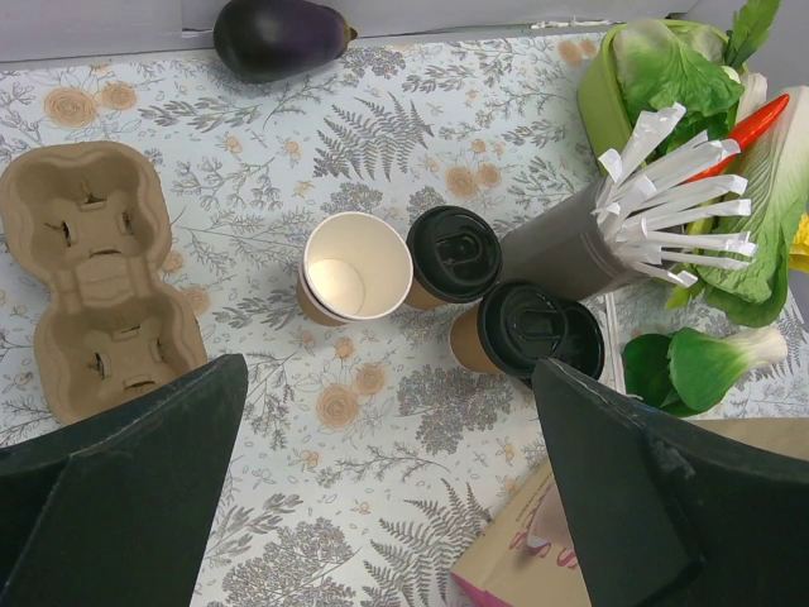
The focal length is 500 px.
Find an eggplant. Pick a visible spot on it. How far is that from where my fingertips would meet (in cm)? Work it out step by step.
Where the fingertips would meet: at (390, 368), depth ≈ 14.9 cm
Eggplant: at (268, 41), depth ≈ 44.8 cm
Ahead = object depth - fingertip depth = 44.8 - 14.9 = 29.9 cm
Right of the fingertips ≈ -11.3 cm
Down from the fingertips ≈ -26.1 cm
Total distance = sqrt(ahead^2 + right^2 + down^2) = sqrt(29.9^2 + (-11.3)^2 + (-26.1)^2) = 41.3 cm
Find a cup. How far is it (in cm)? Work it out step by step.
Position in the image: (453, 245)
Edge pixels: (452, 301), (456, 206)
Size in pixels = sqrt((456 - 452)^2 + (301 - 206)^2) = 95 px
Actual size ≈ 8.3 cm
Distance = focal length * actual size / size in pixels = 500 * 8.3 / 95 = 43.7 cm
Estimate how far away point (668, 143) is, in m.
0.553
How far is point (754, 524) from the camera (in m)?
0.060
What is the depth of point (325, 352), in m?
0.468
